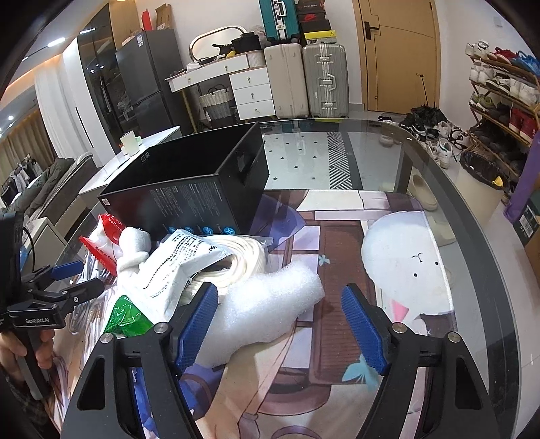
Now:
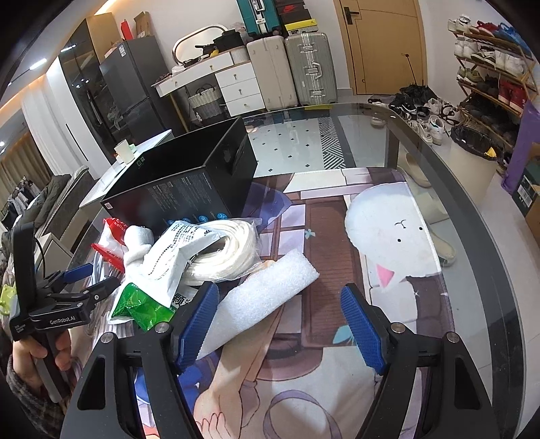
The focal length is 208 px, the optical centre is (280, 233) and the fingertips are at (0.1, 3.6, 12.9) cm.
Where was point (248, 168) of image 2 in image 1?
[260, 179]
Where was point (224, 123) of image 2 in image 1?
[238, 128]
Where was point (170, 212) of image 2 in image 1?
[172, 218]
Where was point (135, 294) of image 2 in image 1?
[128, 310]
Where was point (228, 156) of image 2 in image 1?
[242, 165]
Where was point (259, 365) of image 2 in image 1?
[261, 398]
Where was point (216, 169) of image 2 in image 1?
[228, 178]
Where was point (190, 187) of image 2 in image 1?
[198, 195]
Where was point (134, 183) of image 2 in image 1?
[135, 180]
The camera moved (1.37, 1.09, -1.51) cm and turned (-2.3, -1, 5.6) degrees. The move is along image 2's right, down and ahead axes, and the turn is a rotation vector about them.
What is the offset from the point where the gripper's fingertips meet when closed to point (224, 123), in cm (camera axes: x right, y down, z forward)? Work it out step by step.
Match in image 1: (238, 128)
Lens distortion: too large to triangulate
Estimated depth ≈ 22.5 cm
Right of the camera ≈ -6.9 cm
Down from the camera ≈ -13.7 cm
From the fingertips = (right, down, depth) - fingertips = (-6.9, -13.7, 22.5) - (0.1, 3.6, 12.9) = (-7.0, -17.3, 9.6) cm
Is that point where the fingertips would close? no
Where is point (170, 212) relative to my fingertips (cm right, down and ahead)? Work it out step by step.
Match in image 1: (172, 218)
Lens distortion: too large to triangulate
Estimated depth ≈ 18.9 cm
Right of the camera ≈ -11.1 cm
Down from the camera ≈ -2.2 cm
From the fingertips = (right, down, depth) - fingertips = (-11.1, -2.2, 18.9) - (0.1, 3.6, 12.9) = (-11.2, -5.8, 6.0) cm
Is that point where the fingertips would close? no
